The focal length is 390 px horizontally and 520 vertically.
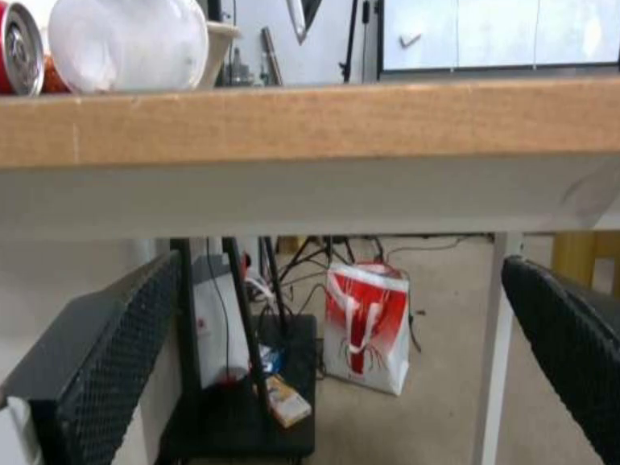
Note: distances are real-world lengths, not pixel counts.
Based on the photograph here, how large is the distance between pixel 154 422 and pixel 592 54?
2.820 m

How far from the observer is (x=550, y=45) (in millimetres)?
2409

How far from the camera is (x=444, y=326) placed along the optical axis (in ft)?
5.738

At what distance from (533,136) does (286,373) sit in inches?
48.16

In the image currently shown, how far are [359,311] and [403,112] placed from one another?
120.7cm

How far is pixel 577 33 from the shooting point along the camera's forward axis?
2.394 m

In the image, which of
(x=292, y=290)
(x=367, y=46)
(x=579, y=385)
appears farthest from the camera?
(x=367, y=46)

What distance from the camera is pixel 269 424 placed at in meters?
1.091

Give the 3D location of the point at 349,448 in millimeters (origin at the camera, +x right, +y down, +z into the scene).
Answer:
(113, 472, 1126)

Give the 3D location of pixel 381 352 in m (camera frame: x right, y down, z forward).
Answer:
(0.237, 0.302, 1.301)

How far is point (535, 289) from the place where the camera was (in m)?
0.107

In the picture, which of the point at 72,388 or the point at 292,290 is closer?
the point at 72,388

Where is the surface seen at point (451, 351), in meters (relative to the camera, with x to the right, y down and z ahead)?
(0.566, 0.360, 1.563)

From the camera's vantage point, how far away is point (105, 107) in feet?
0.472

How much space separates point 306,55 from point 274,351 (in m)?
1.789

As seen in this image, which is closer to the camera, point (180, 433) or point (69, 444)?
point (69, 444)

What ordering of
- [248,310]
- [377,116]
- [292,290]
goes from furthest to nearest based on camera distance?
[292,290], [248,310], [377,116]

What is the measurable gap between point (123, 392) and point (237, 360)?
1.124 meters

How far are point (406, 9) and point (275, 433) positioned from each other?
6.788 feet

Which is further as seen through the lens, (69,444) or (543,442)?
(543,442)

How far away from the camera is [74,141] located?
0.480 ft

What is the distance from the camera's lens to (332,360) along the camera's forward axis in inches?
55.14

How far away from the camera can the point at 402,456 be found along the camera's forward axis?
1.093 metres
